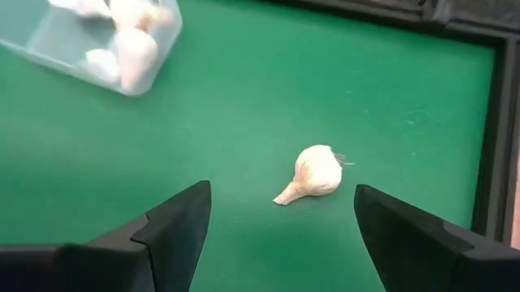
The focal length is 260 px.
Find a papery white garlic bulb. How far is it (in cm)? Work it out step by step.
Location: (136, 45)
Opposite edges: (119, 61), (157, 56)
Apparent span = sqrt((157 - 119)^2 + (61 - 56)^2) = 38 px
Actual span: about 3.9 cm
Distance = focal length * actual span / apparent span = 260 * 3.9 / 38 = 26.7 cm
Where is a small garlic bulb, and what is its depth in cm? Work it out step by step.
Location: (317, 179)
Opposite edges: (295, 170), (331, 191)
Apparent span = sqrt((331 - 295)^2 + (191 - 170)^2) = 42 px
Actual span: about 3.7 cm
Distance = focal length * actual span / apparent span = 260 * 3.7 / 42 = 22.9 cm
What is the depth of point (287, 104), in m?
0.29
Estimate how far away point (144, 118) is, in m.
0.30
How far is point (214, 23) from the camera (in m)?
0.32
